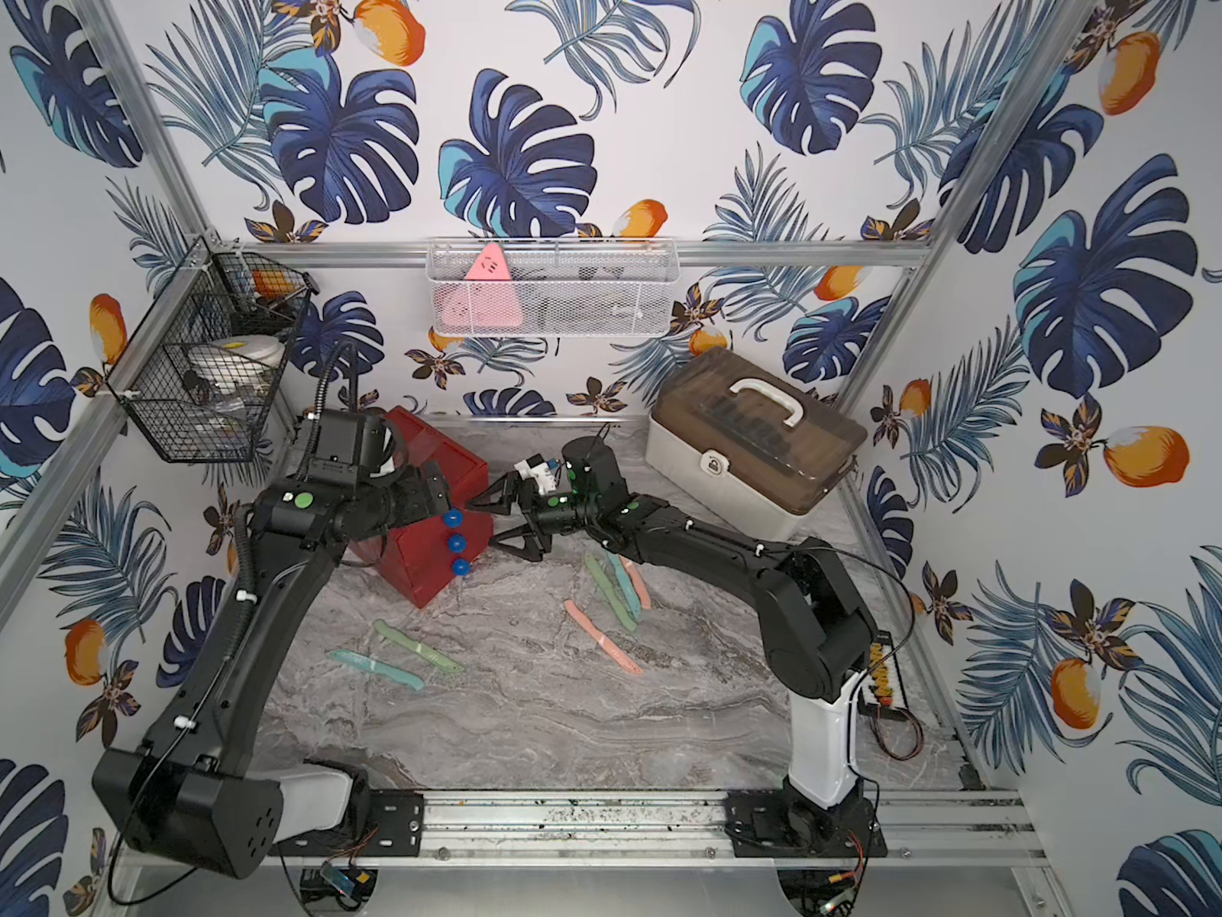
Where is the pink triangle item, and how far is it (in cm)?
(486, 304), 89.4 cm
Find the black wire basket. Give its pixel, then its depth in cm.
(201, 379), 84.1 cm
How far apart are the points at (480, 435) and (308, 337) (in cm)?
38.8
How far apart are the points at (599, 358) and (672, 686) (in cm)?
63.9
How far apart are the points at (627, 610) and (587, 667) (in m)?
0.121
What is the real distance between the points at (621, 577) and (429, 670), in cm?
35.6
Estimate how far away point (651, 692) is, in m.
0.876
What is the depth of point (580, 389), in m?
1.236
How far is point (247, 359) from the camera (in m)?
0.810
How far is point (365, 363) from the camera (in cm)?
116.8
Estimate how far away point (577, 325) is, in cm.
92.0
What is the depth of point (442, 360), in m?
1.167
